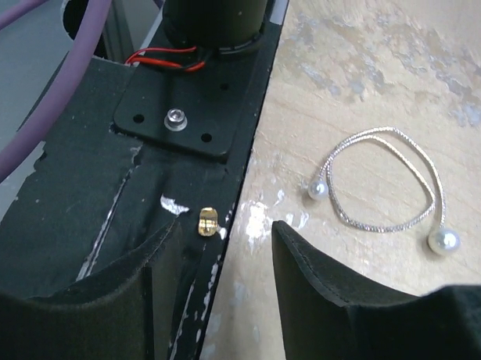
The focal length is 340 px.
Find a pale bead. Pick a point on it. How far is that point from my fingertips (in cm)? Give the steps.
Where the fingertips would meet: at (225, 227), depth ≈ 15.0 cm
Pale bead: at (443, 238), depth ≈ 18.4 cm
Forward = object depth − fingertip depth = 18.4 − 15.0 = 3.4 cm
Right of the fingertips ≈ 11.8 cm
Down from the fingertips ≈ 1.0 cm
Straight-line distance = √(forward² + right² + down²) = √(3.4² + 11.8² + 1.0²) = 12.3 cm
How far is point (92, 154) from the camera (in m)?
0.18
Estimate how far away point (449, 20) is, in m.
0.29
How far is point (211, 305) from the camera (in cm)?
16.5
